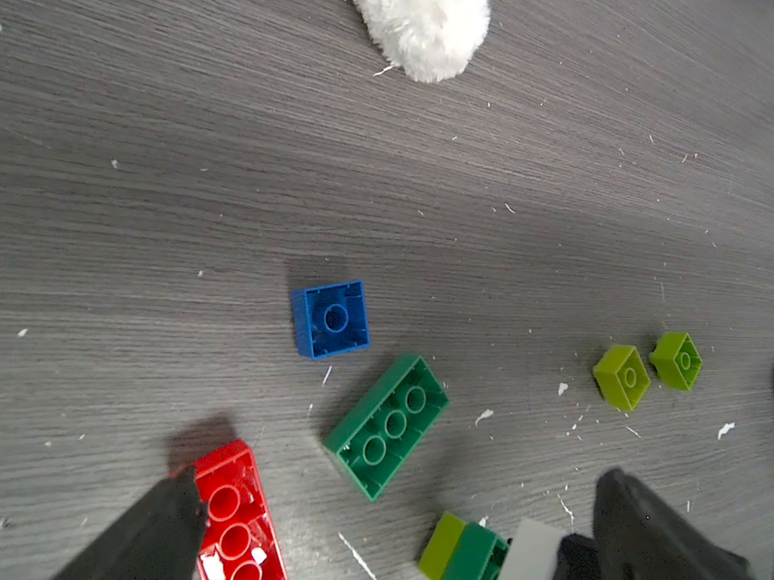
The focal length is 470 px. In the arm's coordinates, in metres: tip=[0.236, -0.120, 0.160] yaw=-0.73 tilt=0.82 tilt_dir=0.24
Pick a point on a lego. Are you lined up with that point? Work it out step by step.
Lego: pixel (369, 443)
Spot straight below the gripper: (225, 409)
Offset right in the image ≈ 0.068 m
Offset up in the image ≈ -0.019 m
Image right, in the arm's axes = (cos(yaw), sin(yaw)) = (cos(-0.73), sin(-0.73)) = (0.745, -0.667)
Image up, in the arm's axes = (-sin(yaw), cos(yaw)) = (0.667, 0.745)
Move = offset right × image right + offset up × image up = 0.068 × (0.745, -0.667) + (-0.019) × (0.667, 0.745) = (0.038, -0.060) m
New position = tip + move = (0.236, -0.120) + (0.038, -0.060) = (0.274, -0.180) m
Distance to move = √(0.038² + (-0.060)²) = 0.071 m
Lined up (within 0.02 m)? 0.071 ≥ 0.02, so no
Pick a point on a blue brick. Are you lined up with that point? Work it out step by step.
Blue brick: pixel (328, 310)
Spot straight below the gripper: (225, 409)
Offset right in the image ≈ 0.040 m
Offset up in the image ≈ 0.042 m
Image right, in the arm's axes = (cos(yaw), sin(yaw)) = (cos(-0.73), sin(-0.73)) = (0.745, -0.667)
Image up, in the arm's axes = (-sin(yaw), cos(yaw)) = (0.667, 0.745)
Move = offset right × image right + offset up × image up = 0.040 × (0.745, -0.667) + 0.042 × (0.667, 0.745) = (0.058, 0.005) m
New position = tip + move = (0.236, -0.120) + (0.058, 0.005) = (0.294, -0.115) m
Distance to move = √(0.058² + 0.005²) = 0.058 m
Lined up (within 0.02 m)? 0.058 ≥ 0.02, so no
